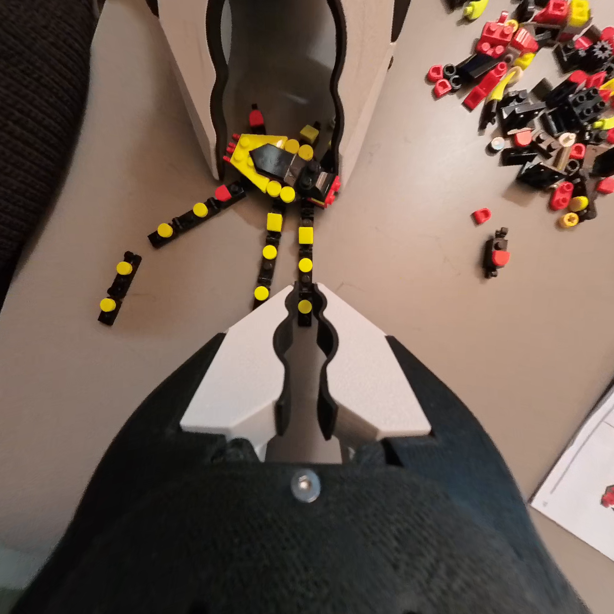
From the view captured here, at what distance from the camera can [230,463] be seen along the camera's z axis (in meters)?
0.056

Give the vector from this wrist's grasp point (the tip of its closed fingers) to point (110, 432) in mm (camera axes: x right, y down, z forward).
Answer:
(-123, 93, 8)

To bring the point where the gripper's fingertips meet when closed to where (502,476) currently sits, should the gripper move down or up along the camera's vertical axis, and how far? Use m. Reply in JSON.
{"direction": "down", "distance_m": 0.051}

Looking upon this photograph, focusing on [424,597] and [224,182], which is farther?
[224,182]

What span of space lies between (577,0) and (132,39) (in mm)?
262

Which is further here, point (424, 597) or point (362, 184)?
point (362, 184)

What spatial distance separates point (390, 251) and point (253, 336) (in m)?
0.104

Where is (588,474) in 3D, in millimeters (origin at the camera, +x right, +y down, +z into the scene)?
(161, 96, 147)

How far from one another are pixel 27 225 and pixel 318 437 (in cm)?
21.4

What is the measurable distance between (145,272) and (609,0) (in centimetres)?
31.9

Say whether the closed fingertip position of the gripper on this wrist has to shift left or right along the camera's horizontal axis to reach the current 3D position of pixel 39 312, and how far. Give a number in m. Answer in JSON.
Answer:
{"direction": "left", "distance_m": 0.169}

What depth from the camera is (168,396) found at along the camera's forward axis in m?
0.071

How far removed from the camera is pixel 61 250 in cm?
16.3

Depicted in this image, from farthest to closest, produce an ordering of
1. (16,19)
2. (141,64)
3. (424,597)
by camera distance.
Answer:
(141,64), (16,19), (424,597)

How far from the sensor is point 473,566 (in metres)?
0.041

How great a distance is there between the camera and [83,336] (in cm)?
16.2

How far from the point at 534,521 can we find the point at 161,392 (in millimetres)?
215

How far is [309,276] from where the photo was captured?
0.153 m

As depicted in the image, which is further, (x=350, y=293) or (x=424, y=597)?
(x=350, y=293)

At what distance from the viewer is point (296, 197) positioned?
14.2 centimetres

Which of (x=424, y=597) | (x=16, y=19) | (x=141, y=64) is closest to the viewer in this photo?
(x=424, y=597)

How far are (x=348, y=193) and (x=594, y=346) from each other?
0.555 feet

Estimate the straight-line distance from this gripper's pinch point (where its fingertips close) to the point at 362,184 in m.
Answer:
0.069

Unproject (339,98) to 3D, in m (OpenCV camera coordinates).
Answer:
(0.015, -0.093, 0.115)

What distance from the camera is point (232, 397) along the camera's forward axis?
71 millimetres

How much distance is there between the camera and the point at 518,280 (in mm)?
152

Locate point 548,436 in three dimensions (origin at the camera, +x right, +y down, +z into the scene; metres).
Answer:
(0.141, 0.075, 0.150)
